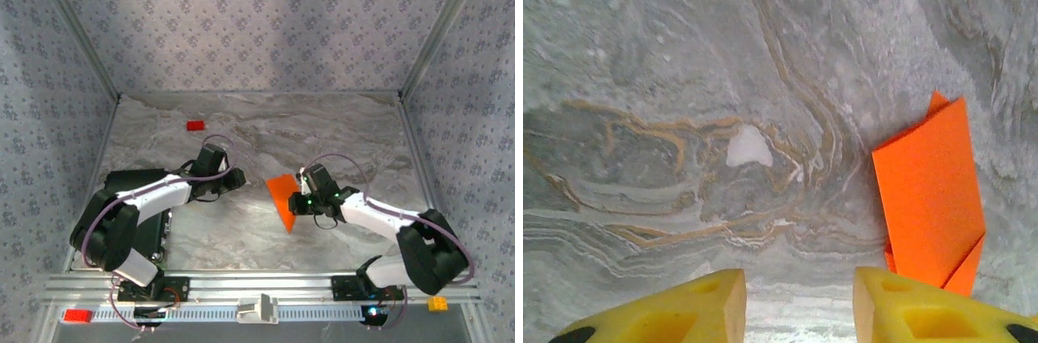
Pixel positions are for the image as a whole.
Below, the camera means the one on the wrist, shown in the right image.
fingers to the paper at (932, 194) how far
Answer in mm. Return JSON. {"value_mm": 149}
